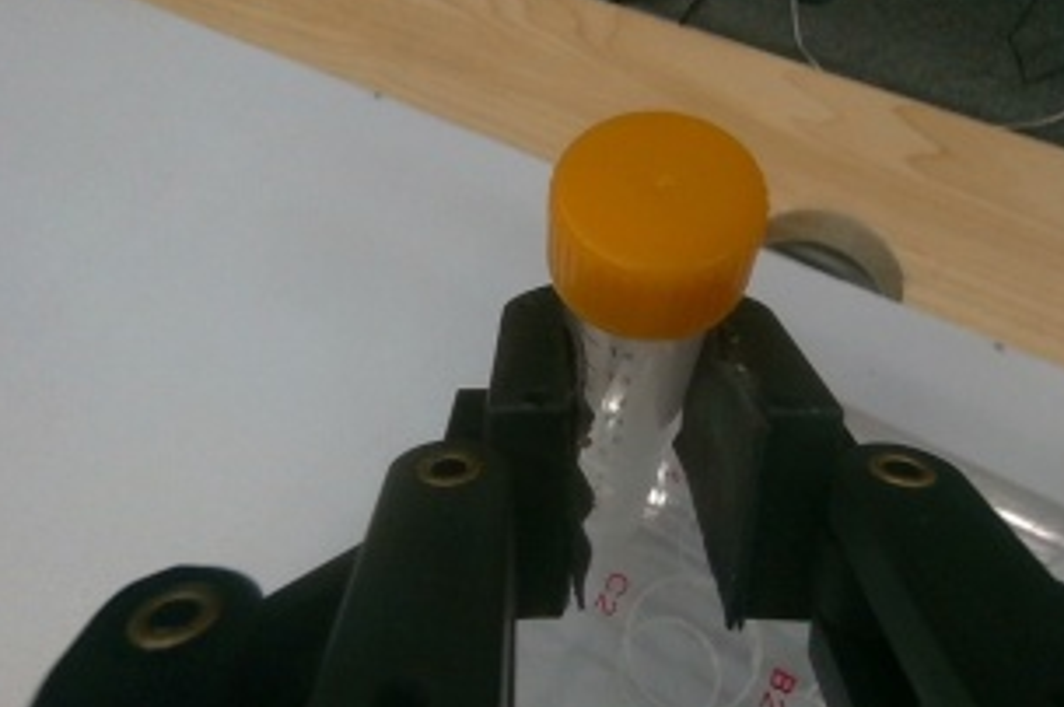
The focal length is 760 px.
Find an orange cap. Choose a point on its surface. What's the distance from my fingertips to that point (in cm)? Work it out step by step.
Where the fingertips would meet: pixel (615, 355), depth ~ 11.2 cm
Orange cap: pixel (656, 218), depth ~ 5.7 cm
Ahead = object depth - fingertip depth = 5.7 - 11.2 = -5.5 cm
Right of the fingertips ~ -0.1 cm
Down from the fingertips ~ -1.3 cm
Distance = sqrt(ahead**2 + right**2 + down**2) = sqrt((-5.5)**2 + (-0.1)**2 + (-1.3)**2) = 5.7 cm
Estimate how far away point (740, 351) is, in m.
0.083
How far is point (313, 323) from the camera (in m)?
0.210
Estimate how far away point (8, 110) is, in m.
0.261
